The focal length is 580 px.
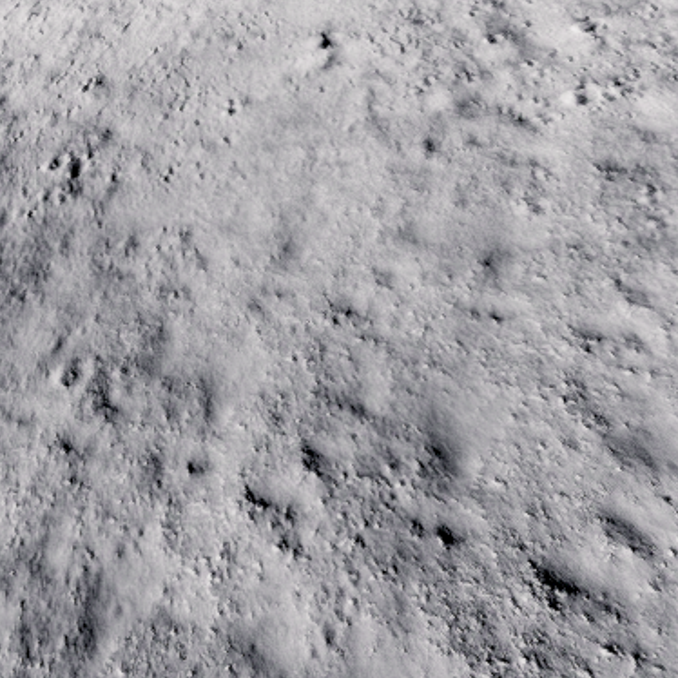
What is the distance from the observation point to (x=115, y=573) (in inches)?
327

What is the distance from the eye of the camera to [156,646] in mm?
7480

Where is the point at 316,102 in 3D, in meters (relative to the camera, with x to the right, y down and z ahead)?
(-0.73, -6.30, 16.11)

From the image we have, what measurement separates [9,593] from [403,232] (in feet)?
32.2

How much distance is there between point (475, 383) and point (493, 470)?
1.60m

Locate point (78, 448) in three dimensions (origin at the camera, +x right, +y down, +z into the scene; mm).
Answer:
(-4809, 2029, 9980)

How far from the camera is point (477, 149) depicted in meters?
13.6

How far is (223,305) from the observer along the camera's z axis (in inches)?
469

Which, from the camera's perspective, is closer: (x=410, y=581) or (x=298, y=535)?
(x=410, y=581)

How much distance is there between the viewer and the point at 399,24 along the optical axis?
17653mm

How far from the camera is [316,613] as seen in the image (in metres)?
7.55

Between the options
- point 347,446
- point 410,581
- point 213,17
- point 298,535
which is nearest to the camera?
point 410,581

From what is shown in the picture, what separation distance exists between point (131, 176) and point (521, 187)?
9.90 meters

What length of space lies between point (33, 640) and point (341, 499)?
16.6 ft

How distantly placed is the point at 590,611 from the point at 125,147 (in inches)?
626

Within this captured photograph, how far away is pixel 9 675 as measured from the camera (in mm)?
7406

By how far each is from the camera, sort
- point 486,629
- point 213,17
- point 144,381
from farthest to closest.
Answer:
point 213,17
point 144,381
point 486,629

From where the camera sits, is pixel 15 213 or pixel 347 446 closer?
pixel 347 446

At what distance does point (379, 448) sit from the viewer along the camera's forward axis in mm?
9146

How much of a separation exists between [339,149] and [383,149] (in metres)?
1.07

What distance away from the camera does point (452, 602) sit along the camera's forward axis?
7.46 meters

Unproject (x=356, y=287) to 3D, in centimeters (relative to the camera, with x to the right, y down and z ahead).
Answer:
(26, -98, 1162)

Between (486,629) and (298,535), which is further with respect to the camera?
(298,535)
